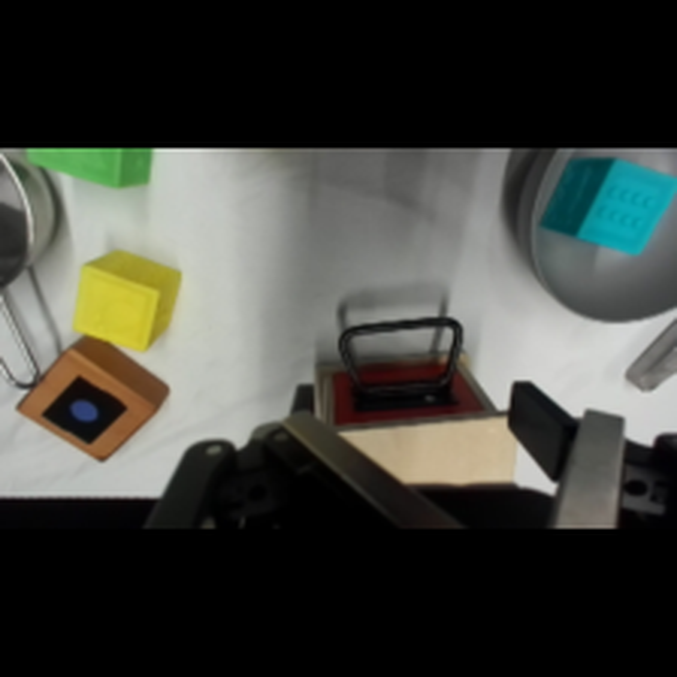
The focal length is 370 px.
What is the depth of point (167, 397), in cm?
37.6
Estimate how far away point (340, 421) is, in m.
0.294
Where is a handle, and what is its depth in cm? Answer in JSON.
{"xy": [4, 309], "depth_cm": 29.3}
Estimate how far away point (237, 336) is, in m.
0.353
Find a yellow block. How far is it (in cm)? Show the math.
Location: (125, 300)
Edge pixels: (111, 339), (138, 258)
Span in pixels = sqrt((138 - 111)**2 + (339 - 258)**2) = 85 px
Real span ~ 7.0 cm
Distance = focal length * real span / span in pixels = 370 * 7.0 / 85 = 30.5 cm
